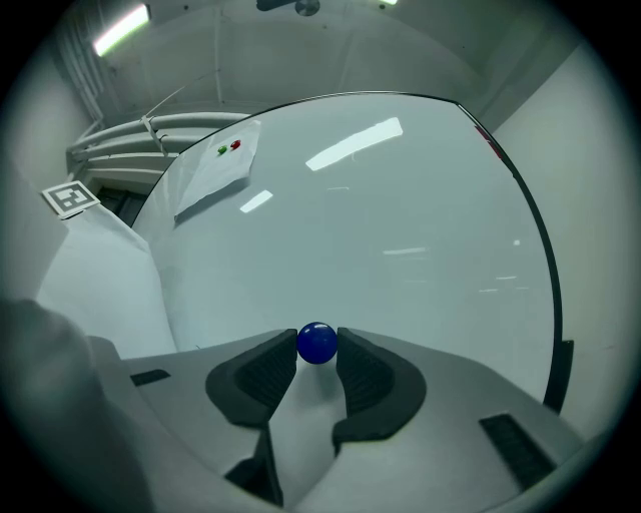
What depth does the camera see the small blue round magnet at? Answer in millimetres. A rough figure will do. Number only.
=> 96
